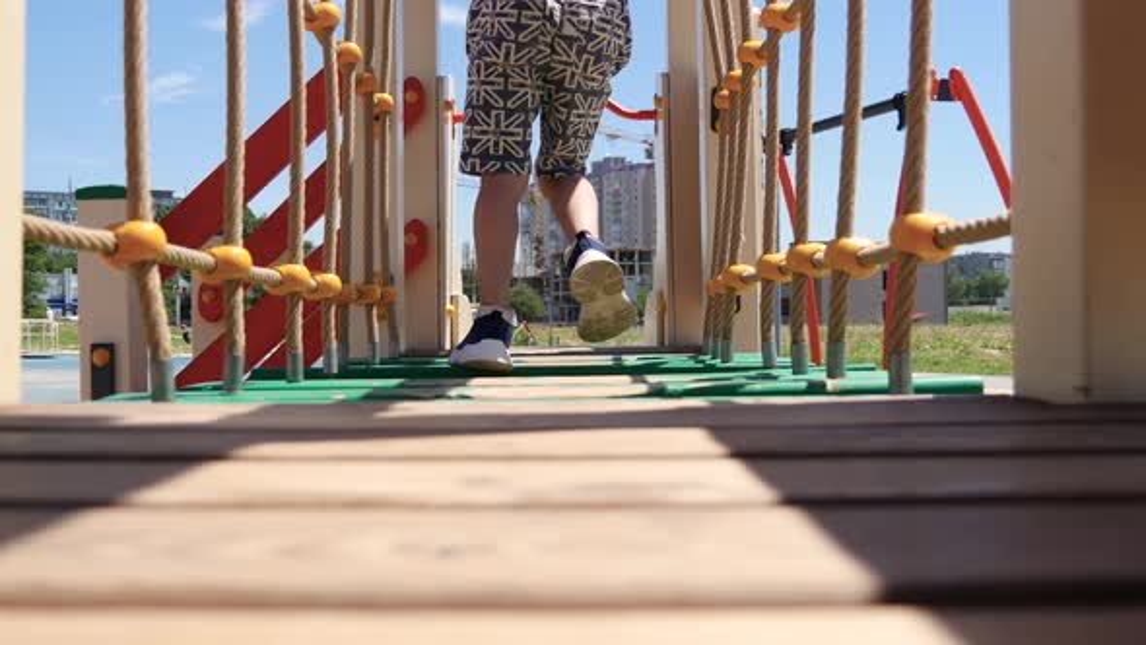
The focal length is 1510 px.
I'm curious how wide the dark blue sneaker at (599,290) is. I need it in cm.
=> around 7.5cm
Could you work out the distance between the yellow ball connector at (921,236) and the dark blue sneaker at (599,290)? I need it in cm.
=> around 71.9cm
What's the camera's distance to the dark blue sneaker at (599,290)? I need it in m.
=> around 2.203m
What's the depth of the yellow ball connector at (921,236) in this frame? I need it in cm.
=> around 156.3cm
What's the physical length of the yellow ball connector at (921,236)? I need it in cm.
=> around 6.9cm
